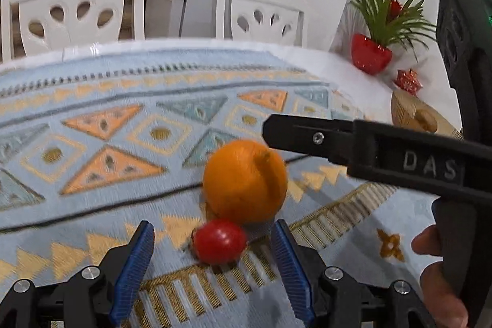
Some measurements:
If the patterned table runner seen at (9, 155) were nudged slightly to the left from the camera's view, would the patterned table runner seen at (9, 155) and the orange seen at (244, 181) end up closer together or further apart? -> further apart
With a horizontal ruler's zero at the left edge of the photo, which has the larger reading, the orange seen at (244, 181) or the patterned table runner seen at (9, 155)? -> the orange
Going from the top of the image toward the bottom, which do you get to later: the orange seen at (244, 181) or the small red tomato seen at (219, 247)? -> the small red tomato
